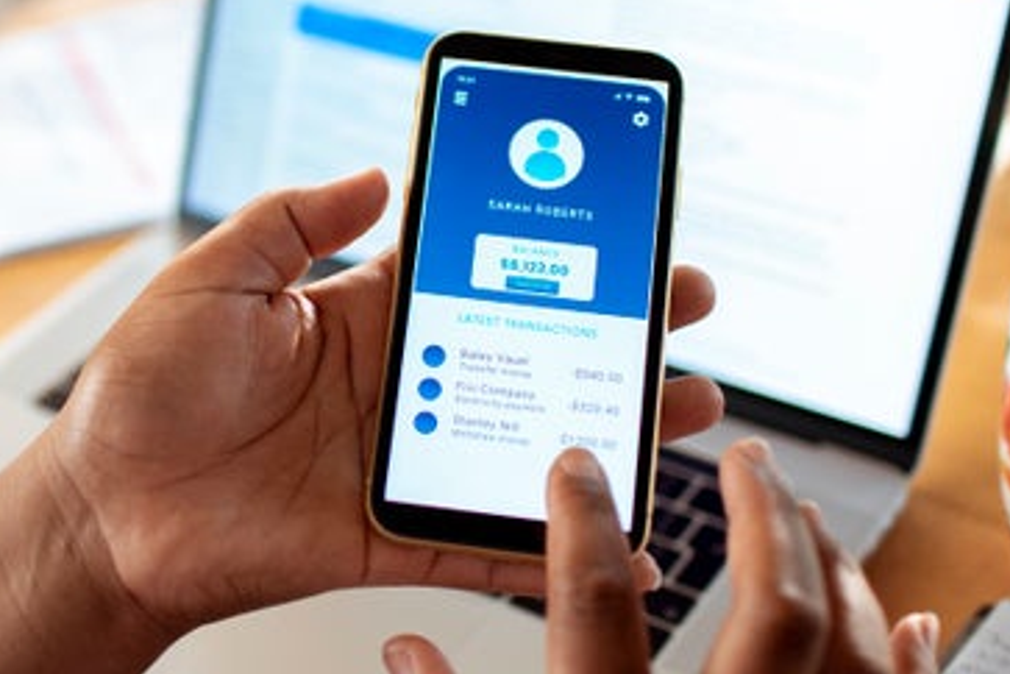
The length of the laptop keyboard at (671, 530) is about 239 millimetres.
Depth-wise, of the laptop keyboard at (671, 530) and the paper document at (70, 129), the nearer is the laptop keyboard.
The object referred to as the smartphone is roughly 164 millimetres long.
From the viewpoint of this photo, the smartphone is 842 millimetres away.
